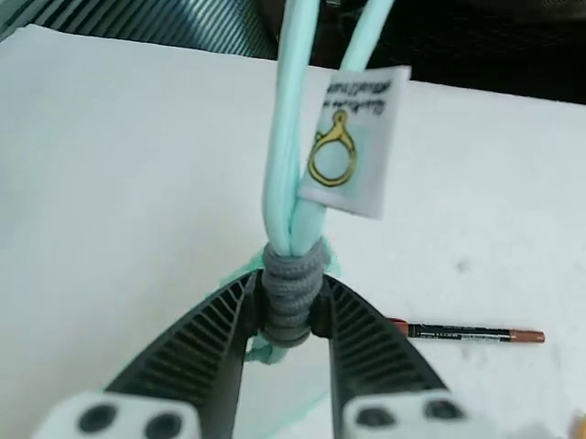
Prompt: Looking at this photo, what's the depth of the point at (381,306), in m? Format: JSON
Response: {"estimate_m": 0.350}

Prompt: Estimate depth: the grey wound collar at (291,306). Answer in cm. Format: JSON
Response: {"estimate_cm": 12.6}

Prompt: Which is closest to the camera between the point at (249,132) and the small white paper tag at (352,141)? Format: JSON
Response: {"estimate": "small white paper tag at (352,141)"}

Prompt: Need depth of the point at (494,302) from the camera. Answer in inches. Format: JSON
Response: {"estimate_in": 13.3}

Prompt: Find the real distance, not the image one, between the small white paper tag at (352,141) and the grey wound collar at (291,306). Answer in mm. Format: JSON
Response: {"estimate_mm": 54}

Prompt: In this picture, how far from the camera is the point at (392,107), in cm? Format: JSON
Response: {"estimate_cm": 9.6}

